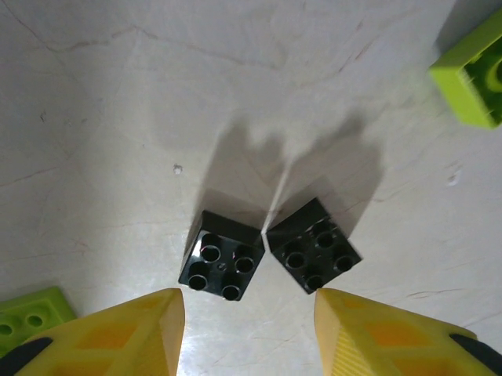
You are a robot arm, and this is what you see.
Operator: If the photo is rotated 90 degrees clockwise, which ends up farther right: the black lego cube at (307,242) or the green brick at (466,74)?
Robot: The green brick
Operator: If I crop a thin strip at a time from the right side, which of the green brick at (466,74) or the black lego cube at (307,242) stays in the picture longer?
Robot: The black lego cube
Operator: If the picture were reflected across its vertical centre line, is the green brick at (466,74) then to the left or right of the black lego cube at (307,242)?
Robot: Left
